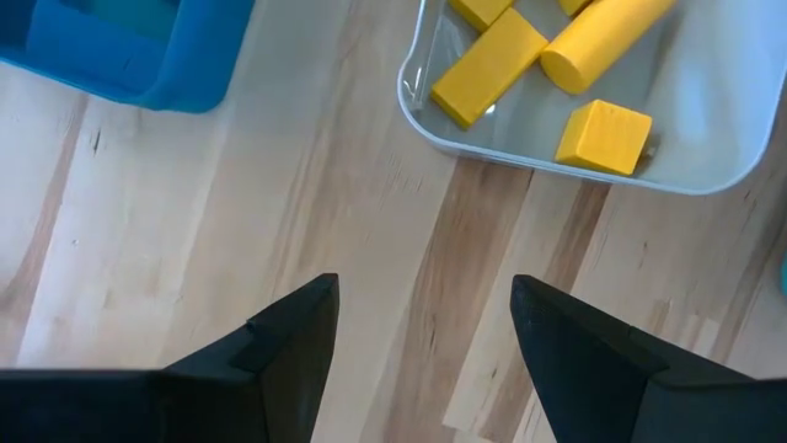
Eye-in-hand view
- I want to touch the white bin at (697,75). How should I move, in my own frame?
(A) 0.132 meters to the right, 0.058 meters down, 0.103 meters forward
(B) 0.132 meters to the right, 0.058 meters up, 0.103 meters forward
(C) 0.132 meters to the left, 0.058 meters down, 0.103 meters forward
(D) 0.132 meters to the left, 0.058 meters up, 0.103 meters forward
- B
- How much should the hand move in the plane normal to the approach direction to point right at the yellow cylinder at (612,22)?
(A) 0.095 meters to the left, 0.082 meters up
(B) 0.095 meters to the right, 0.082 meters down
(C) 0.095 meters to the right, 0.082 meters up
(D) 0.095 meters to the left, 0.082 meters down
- C
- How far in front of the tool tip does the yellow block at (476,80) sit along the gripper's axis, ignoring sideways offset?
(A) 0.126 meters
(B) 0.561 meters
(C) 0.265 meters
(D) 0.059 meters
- A
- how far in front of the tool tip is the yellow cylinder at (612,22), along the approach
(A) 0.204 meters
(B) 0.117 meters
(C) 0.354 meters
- B
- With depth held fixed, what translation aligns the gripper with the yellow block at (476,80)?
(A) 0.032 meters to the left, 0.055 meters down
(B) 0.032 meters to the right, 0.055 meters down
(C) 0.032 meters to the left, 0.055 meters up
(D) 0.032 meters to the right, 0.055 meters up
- D
